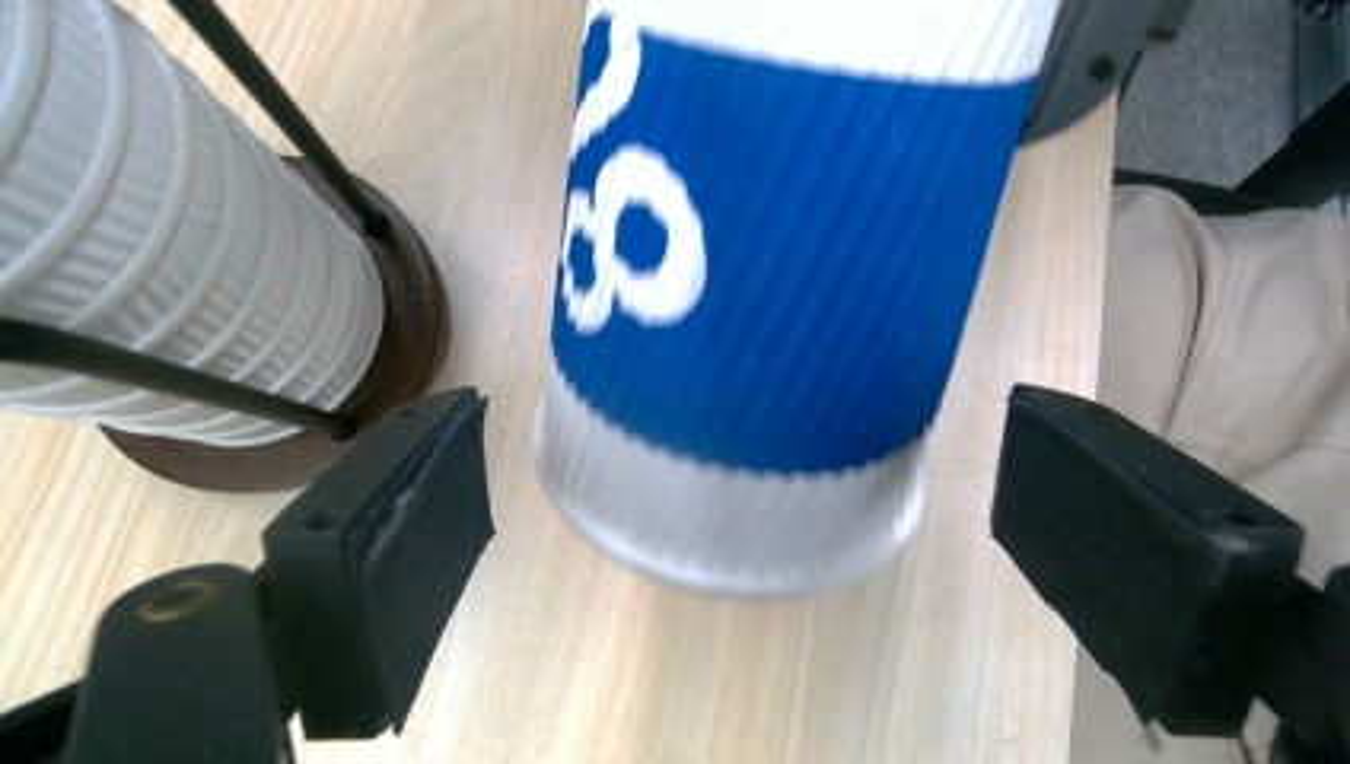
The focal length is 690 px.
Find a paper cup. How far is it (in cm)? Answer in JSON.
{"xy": [800, 128], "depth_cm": 7.9}
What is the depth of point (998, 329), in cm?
23.5
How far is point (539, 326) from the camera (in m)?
0.226
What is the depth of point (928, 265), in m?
0.089
